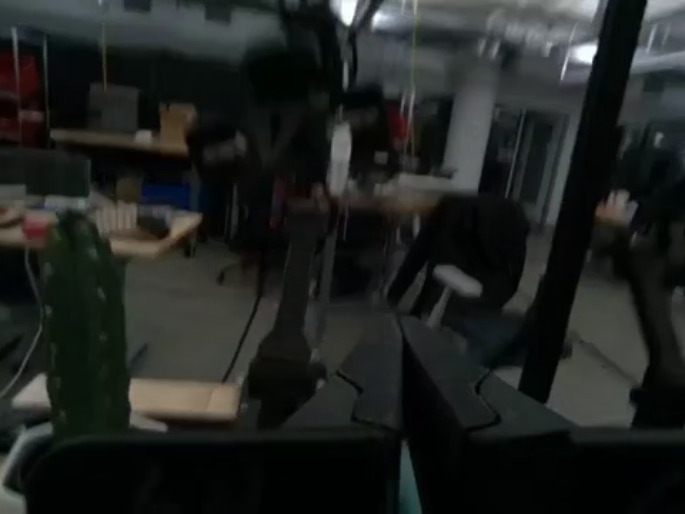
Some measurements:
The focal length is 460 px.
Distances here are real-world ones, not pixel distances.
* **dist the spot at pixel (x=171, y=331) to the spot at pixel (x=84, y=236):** 9.3 feet
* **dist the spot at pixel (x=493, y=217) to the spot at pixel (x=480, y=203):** 0.3 feet
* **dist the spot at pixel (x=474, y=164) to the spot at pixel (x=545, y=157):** 2.7 feet
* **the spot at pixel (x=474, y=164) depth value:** 16.1 feet
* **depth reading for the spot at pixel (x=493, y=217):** 7.4 feet
